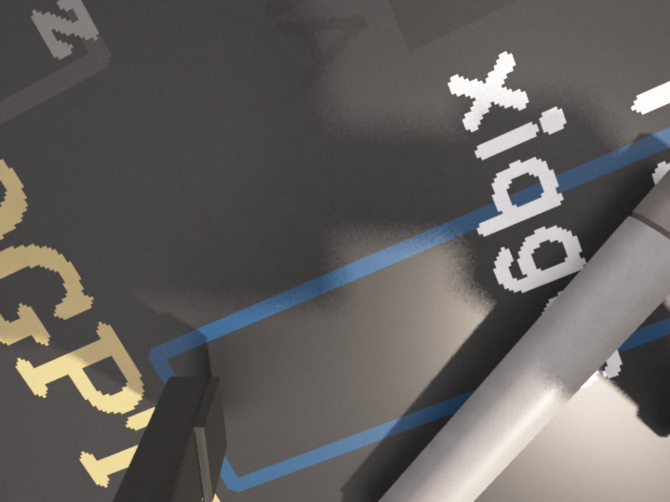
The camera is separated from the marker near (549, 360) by 101 mm.
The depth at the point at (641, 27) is 95 mm.
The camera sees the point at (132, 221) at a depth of 110 mm.
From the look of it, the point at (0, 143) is 106 mm from the camera.
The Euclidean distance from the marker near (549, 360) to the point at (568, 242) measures 24 mm.
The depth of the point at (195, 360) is 118 mm.
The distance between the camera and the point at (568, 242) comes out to 107 mm.
